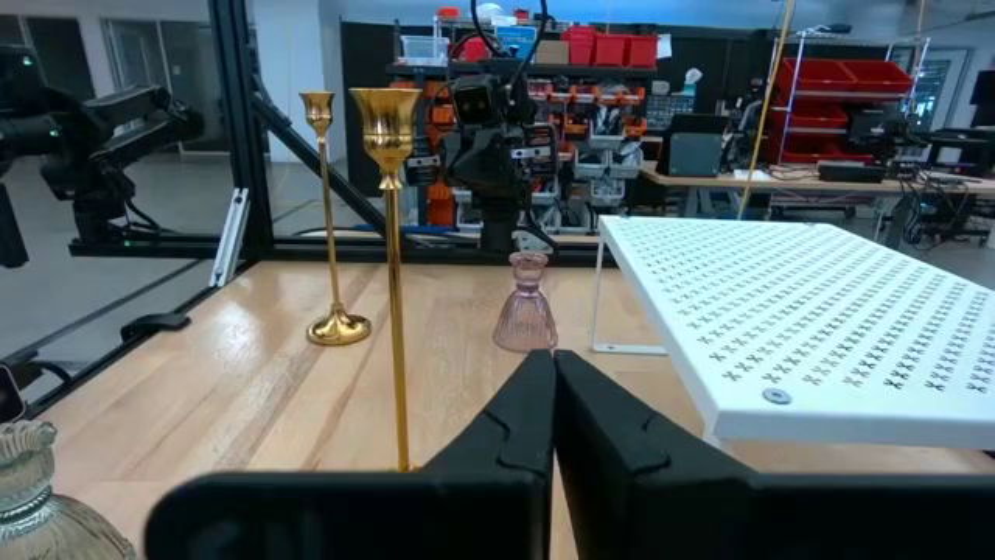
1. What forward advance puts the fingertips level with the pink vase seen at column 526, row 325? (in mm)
362
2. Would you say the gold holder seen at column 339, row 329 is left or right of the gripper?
left
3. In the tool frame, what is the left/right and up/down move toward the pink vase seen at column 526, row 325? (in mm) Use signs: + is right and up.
15, -163
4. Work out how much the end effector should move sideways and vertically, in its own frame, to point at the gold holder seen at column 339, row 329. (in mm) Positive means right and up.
-177, -172
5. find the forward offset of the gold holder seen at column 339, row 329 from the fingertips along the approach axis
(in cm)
37.3
